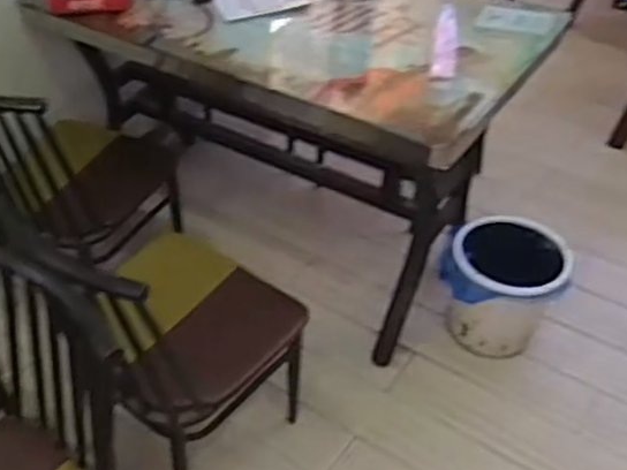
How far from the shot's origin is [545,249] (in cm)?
195.9

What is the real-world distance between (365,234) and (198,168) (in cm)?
63.8

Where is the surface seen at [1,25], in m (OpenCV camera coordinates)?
(-0.805, -0.545, 1.838)

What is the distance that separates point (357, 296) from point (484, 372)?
1.221 feet

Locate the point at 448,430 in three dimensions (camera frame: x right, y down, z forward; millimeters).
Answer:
(323, 486, 1945)

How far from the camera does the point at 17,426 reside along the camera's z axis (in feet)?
4.407

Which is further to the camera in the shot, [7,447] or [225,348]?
[225,348]

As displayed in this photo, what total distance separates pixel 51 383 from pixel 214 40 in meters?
0.886

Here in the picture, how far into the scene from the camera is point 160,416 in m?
1.389

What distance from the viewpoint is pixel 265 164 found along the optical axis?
2.436 meters

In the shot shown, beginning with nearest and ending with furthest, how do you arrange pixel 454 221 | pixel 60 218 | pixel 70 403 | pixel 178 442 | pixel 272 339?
1. pixel 70 403
2. pixel 178 442
3. pixel 272 339
4. pixel 60 218
5. pixel 454 221

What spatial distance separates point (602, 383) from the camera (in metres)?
2.023

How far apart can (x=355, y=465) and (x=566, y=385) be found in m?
0.601

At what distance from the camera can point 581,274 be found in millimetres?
2193

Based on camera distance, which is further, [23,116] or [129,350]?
[23,116]

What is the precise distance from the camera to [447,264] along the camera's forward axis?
194.5 cm

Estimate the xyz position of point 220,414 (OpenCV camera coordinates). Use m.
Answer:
(-0.180, 0.345, 1.427)

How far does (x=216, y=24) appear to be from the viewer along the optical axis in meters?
1.752

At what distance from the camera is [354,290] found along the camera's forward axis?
6.778 feet

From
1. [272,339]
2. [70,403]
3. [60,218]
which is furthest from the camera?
[60,218]

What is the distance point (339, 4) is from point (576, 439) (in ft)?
3.880

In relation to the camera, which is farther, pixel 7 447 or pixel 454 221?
pixel 454 221

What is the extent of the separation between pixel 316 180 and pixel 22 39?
3.064 ft
